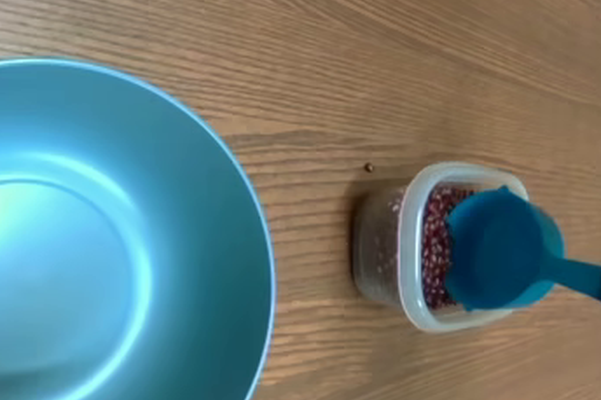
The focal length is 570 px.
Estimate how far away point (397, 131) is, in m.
0.464
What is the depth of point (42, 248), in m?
0.246
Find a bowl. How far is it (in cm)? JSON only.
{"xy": [14, 254], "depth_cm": 23.9}
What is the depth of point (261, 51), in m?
0.366
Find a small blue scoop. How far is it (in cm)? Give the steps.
Pixel: (512, 262)
Opposite edges: (531, 203), (535, 301)
Span in the image = √((535 - 531)² + (301 - 203)²) = 98 px
Actual span ≈ 6.8 cm
Depth = focal length × actual span / span in the image = 570 × 6.8 / 98 = 39.6 cm
